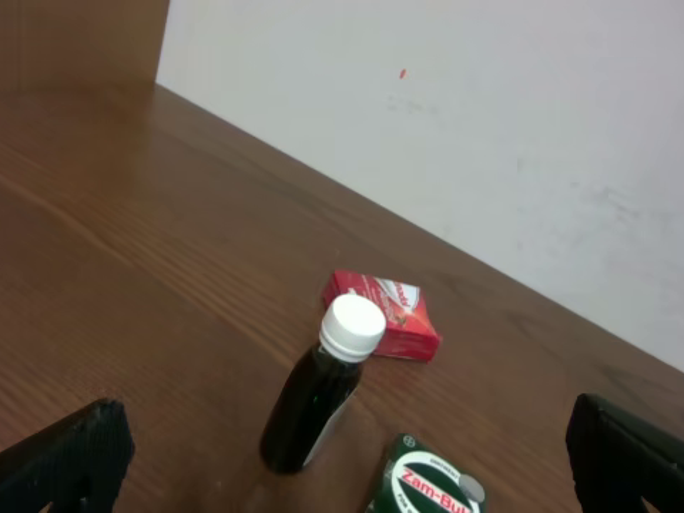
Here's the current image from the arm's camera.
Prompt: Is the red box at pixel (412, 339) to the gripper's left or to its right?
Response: I'd say right.

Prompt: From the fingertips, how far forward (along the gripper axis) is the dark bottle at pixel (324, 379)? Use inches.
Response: Around 4 inches to go.

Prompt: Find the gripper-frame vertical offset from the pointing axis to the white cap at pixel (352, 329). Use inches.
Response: The gripper's vertical error to the white cap at pixel (352, 329), expressed in its own frame, is 2 inches down.

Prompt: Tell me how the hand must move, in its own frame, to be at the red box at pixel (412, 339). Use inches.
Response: The fingertips will meet the red box at pixel (412, 339) after a gripper-frame move of 2 inches right, 6 inches down and 9 inches forward.

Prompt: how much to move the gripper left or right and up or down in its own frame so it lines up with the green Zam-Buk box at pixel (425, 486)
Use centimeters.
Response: Move the gripper 5 centimeters right and 16 centimeters down.

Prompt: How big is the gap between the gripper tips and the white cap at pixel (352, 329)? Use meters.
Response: 0.12 meters from the fingertips.

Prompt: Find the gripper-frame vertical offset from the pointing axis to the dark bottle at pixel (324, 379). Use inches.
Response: The gripper's vertical error to the dark bottle at pixel (324, 379), expressed in its own frame, is 3 inches down.

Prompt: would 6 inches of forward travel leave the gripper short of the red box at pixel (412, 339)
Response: yes

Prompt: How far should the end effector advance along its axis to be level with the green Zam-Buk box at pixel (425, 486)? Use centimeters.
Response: Around 11 centimeters forward.

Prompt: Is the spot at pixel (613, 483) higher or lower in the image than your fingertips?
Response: In the image, the spot at pixel (613, 483) appears lower than the fingertips.

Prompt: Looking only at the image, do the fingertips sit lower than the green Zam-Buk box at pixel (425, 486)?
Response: No.

